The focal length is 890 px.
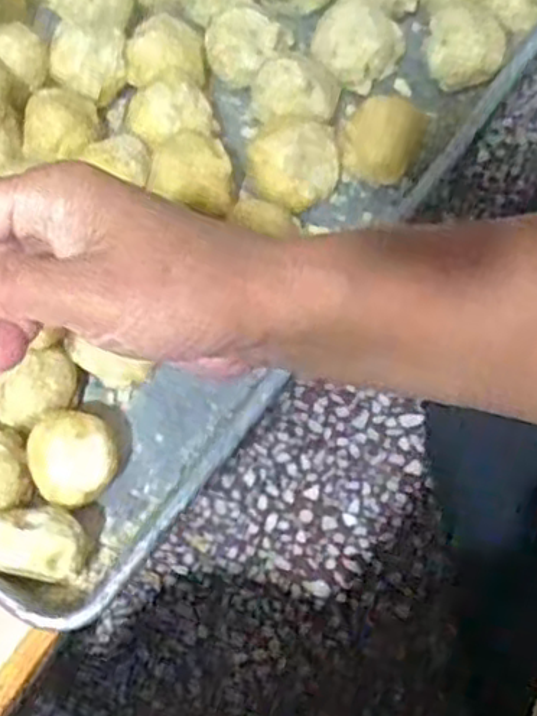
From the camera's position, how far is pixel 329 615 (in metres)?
0.716

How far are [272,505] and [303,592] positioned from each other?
0.078m

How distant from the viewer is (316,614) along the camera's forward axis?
0.716 meters

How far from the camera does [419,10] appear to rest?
0.627m

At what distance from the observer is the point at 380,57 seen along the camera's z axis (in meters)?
0.597

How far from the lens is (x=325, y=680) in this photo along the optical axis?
0.694m

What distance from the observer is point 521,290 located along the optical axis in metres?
0.322

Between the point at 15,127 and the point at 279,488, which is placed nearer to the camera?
the point at 15,127

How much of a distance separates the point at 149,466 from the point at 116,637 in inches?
10.44

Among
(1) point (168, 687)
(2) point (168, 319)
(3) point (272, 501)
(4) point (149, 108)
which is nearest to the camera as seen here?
(2) point (168, 319)

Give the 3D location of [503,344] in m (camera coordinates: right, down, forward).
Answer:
(0.080, -0.003, 0.329)

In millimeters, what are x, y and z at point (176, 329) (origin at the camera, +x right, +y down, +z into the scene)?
(-30, -9, 289)

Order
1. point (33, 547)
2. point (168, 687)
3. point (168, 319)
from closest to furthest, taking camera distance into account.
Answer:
1. point (168, 319)
2. point (33, 547)
3. point (168, 687)

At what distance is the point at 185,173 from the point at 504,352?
254 millimetres

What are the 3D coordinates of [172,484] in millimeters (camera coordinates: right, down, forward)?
(-52, 69, 479)

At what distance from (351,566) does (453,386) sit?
42.5cm

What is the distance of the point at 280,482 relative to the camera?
76.5 centimetres

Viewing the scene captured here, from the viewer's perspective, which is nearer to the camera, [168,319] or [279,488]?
[168,319]

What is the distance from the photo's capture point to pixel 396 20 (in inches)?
24.28

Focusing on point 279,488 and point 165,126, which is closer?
point 165,126

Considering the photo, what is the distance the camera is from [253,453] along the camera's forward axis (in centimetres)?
77.2

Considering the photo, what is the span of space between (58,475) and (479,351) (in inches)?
8.62

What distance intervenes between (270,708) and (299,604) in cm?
8.6
